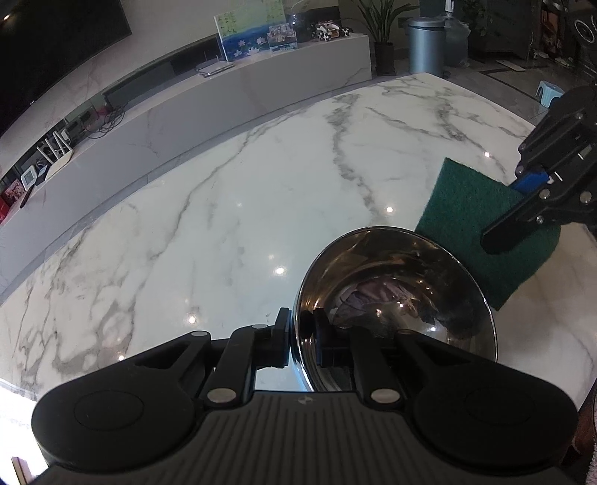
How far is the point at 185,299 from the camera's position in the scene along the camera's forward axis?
0.26 meters

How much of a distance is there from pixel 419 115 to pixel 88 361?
1.952 feet

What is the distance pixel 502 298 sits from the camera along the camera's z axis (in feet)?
0.50

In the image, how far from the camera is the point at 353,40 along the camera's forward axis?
1.24 m

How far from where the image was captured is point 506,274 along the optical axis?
143mm

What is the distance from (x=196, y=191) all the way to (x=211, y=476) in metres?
0.38

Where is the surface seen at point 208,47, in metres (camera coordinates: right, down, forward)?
(-0.536, -1.129, 1.202)

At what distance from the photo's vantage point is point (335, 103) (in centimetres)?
46.4

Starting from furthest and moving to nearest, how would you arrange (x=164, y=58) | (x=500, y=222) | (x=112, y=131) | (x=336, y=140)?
(x=164, y=58)
(x=112, y=131)
(x=336, y=140)
(x=500, y=222)

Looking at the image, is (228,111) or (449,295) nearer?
(449,295)

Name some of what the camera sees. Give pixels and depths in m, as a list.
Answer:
- shiny steel bowl (395, 294): 0.176 m
- marble table (223, 208): 0.334 m
- long marble TV console (209, 97): 1.149 m
- grey bin (425, 44): 1.262 m

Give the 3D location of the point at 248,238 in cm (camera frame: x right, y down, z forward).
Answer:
(-6.0, -1.0, 29.7)

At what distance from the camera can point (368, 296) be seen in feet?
0.57

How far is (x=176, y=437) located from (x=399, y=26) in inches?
91.54

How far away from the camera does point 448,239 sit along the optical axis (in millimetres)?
158

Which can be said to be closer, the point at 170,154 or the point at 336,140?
the point at 336,140

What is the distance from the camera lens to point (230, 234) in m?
0.30

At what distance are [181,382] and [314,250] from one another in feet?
0.72
